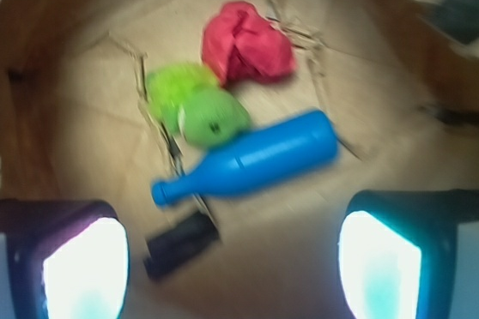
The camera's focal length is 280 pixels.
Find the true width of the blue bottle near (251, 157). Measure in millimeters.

31 millimeters

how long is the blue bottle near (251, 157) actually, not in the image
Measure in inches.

4.3 inches

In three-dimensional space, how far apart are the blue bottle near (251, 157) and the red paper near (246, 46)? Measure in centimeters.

5.9 centimeters

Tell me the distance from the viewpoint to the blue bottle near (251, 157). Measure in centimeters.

15.4 centimeters

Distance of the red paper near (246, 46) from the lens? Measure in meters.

0.151 meters

